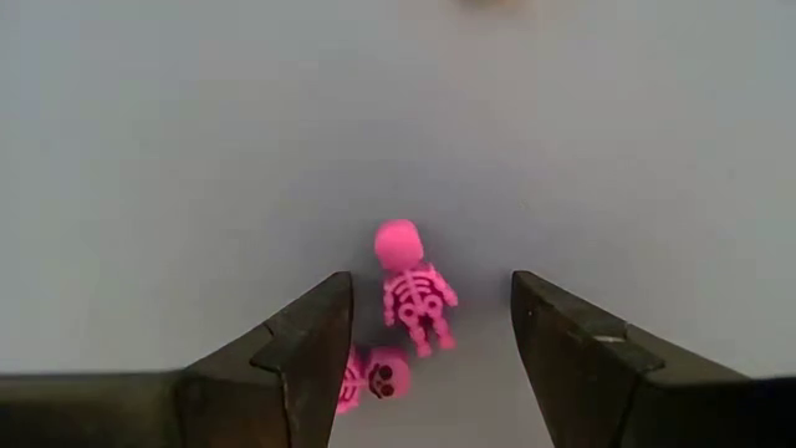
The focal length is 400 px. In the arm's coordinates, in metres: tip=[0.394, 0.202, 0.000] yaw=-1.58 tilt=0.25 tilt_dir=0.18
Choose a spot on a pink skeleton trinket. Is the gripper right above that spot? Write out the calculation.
Pink skeleton trinket: pixel (418, 293)
Where the gripper would land: (434, 291)
Gap right in the picture ≈ -0.005 m
Gap up in the picture ≈ 0.003 m
Picture right, in the arm's axes = (cos(yaw), sin(yaw)) = (cos(-1.58), sin(-1.58)) = (-0.009, -1.000)
Picture up, in the arm's axes = (-sin(yaw), cos(yaw)) = (1.000, -0.009)
Move = gap right × picture right + gap up × picture up = -0.005 × (-0.009, -1.000) + 0.003 × (1.000, -0.009) = (0.003, 0.005) m
New position = tip + move = (0.394, 0.202) + (0.003, 0.005) = (0.397, 0.207) m
Distance to move = √(0.003² + 0.005²) = 0.006 m
Lined up (within 0.02 m)? 0.006 < 0.02, so yes
